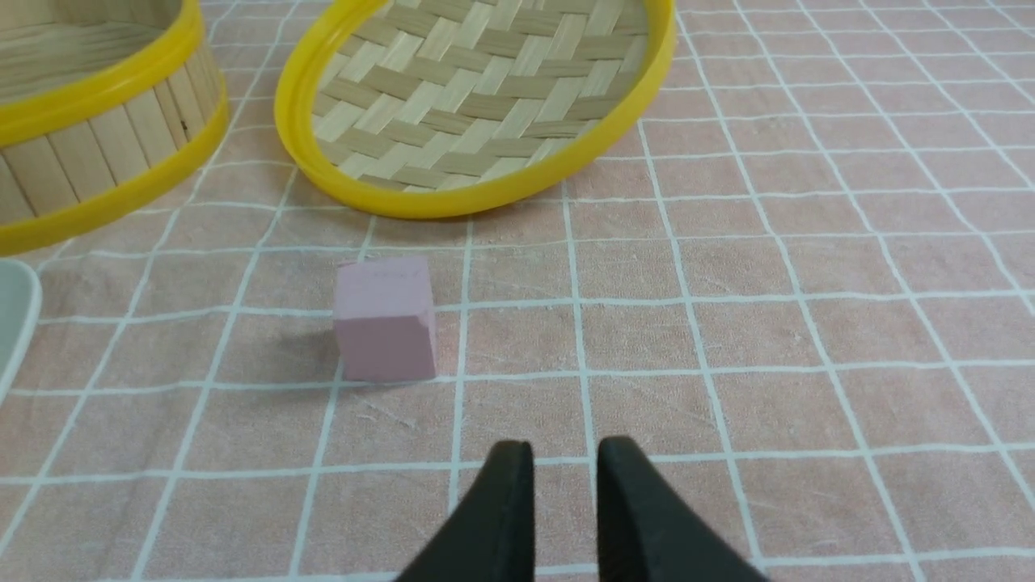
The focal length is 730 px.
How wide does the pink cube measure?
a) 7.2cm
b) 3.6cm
b
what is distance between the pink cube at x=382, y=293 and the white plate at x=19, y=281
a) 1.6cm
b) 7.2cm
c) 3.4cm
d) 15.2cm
d
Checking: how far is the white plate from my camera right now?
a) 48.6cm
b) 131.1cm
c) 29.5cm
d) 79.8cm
c
